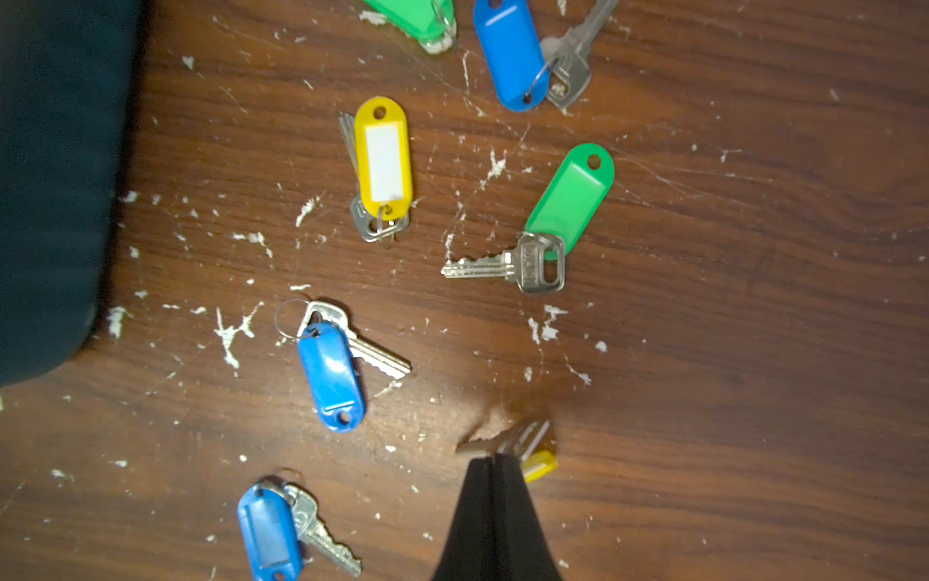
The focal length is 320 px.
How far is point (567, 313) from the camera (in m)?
0.148
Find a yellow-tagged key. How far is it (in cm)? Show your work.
Location: (382, 138)
Edge pixels: (358, 160), (409, 156)
Span in the image = √((409 − 358)² + (160 − 156)²) = 51 px
Actual span ≈ 2.3 cm
Depth = focal length × actual span / span in the image = 320 × 2.3 / 51 = 14.4 cm
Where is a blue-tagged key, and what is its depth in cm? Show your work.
Location: (504, 25)
Edge pixels: (486, 60), (539, 42)
Span in the image = √((539 − 486)² + (60 − 42)²) = 56 px
Actual span ≈ 2.3 cm
Depth = focal length × actual span / span in the image = 320 × 2.3 / 56 = 13.1 cm
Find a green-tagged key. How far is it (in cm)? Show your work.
Location: (582, 182)
Edge pixels: (551, 181), (596, 209)
Span in the image = √((596 − 551)² + (209 − 181)²) = 53 px
Actual span ≈ 2.3 cm
Depth = focal length × actual span / span in the image = 320 × 2.3 / 53 = 13.9 cm
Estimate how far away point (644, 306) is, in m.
0.146
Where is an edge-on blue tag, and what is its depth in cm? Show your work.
Location: (324, 349)
Edge pixels: (315, 323), (349, 431)
Span in the image = √((349 − 315)² + (431 − 323)²) = 113 px
Actual span ≈ 5.0 cm
Depth = focal length × actual span / span in the image = 320 × 5.0 / 113 = 14.2 cm
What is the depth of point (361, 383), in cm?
15.5
